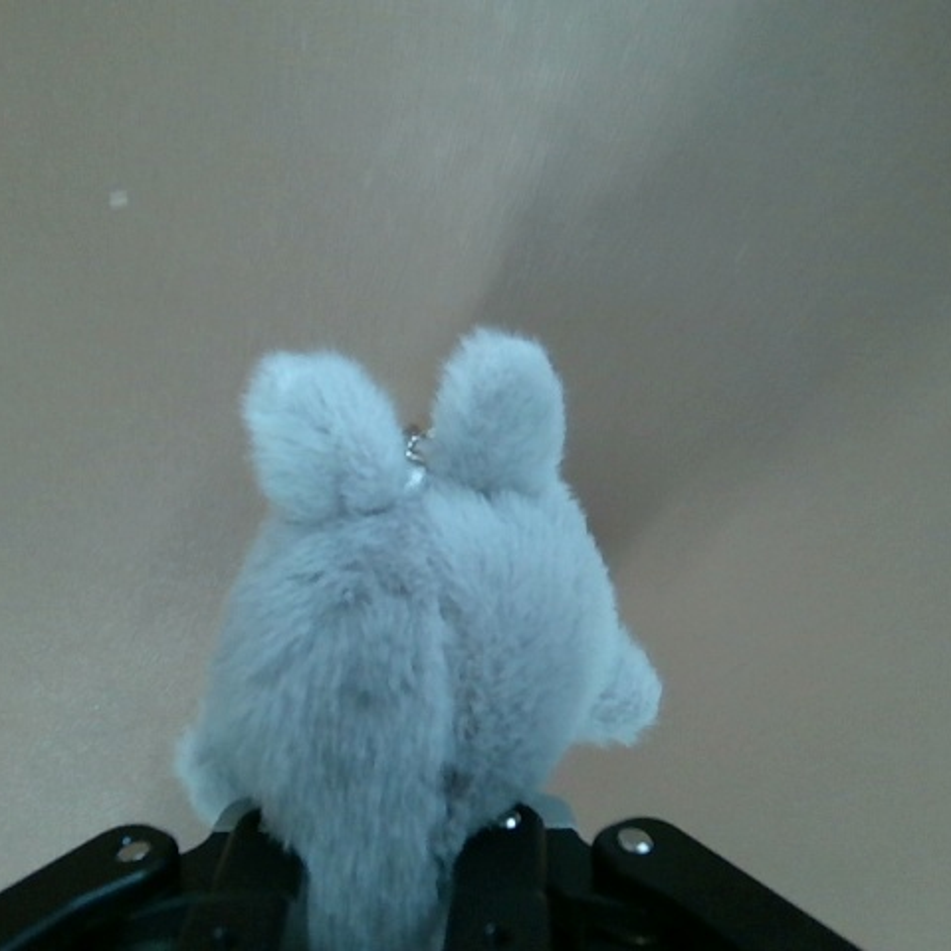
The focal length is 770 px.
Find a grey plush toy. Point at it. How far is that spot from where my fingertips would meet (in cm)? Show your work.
Where the fingertips would meet: at (406, 757), depth: about 16.4 cm
Grey plush toy: at (422, 644), depth: about 12.5 cm
Ahead = object depth - fingertip depth = 12.5 - 16.4 = -3.9 cm
Right of the fingertips: about 0.5 cm
Down from the fingertips: about -3.3 cm
Total distance = sqrt(ahead^2 + right^2 + down^2) = sqrt((-3.9)^2 + 0.5^2 + (-3.3)^2) = 5.1 cm
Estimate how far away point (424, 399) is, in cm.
21.2
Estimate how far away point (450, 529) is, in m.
0.13
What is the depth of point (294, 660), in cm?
12.4
